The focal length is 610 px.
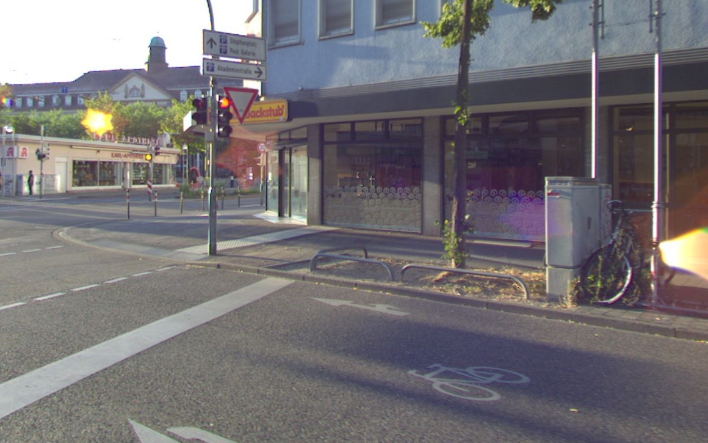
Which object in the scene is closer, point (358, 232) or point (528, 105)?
point (528, 105)

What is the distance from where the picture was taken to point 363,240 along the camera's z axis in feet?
45.9

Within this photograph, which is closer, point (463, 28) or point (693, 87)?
point (463, 28)

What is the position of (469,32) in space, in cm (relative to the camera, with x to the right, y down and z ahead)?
(197, -313, 1028)

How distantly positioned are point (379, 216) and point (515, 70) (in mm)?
4652

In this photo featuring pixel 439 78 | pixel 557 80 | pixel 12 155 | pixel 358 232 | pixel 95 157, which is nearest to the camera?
pixel 557 80

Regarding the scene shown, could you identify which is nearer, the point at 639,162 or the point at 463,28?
the point at 463,28

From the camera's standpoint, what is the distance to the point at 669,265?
740cm

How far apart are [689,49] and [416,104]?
4.86m

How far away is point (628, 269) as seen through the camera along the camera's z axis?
7535mm

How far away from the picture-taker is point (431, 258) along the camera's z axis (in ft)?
38.4

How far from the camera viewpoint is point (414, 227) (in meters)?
14.6

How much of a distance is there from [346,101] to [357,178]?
13.1m

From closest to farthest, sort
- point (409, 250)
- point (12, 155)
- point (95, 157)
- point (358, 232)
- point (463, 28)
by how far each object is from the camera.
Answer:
point (463, 28)
point (409, 250)
point (358, 232)
point (12, 155)
point (95, 157)

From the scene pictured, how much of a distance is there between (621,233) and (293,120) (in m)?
8.44

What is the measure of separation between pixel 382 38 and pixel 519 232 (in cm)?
552

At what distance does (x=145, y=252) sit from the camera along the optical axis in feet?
41.9

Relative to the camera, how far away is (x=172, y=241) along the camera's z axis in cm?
1439

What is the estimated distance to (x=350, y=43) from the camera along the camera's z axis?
15.2 metres

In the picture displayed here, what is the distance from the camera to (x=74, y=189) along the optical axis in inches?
1816

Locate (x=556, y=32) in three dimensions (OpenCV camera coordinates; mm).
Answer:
(4039, -3675, 12221)

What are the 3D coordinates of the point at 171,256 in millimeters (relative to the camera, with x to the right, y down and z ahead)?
(-3654, 689, 12049)

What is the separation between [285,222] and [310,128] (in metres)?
3.21
